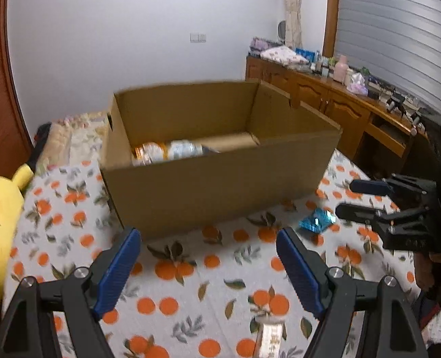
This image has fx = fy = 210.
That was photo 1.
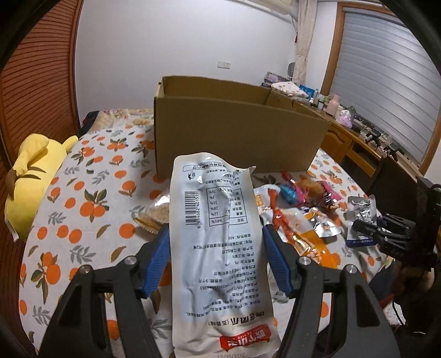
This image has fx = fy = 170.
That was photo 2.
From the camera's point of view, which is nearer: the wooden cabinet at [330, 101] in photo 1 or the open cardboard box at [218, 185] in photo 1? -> Pretty sure it's the open cardboard box.
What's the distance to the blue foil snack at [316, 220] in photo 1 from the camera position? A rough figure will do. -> About 11 inches from the camera.
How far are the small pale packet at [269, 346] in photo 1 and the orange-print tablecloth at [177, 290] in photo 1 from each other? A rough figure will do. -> Roughly 4 inches.
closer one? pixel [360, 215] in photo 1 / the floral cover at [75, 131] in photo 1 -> Pixel [360, 215] in photo 1, by the look of it.
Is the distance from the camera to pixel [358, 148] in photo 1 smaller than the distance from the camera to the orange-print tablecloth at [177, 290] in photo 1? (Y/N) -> N
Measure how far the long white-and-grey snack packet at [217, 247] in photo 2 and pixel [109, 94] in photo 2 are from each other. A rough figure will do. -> The distance is about 88 inches.
